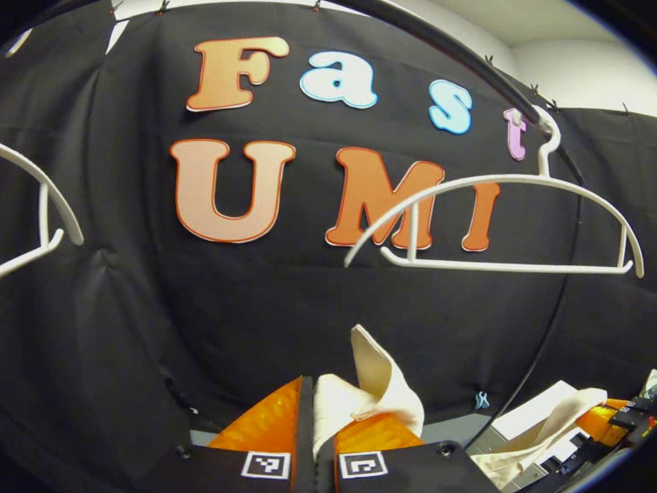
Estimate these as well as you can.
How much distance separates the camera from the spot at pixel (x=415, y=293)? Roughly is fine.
85 cm
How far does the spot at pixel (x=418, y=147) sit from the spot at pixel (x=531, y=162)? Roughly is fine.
61 cm
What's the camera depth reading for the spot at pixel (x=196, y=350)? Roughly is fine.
72 cm
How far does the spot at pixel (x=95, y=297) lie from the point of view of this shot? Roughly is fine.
49 cm
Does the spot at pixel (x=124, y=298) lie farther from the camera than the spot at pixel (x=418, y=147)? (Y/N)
N
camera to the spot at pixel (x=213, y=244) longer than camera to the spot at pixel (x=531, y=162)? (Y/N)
N
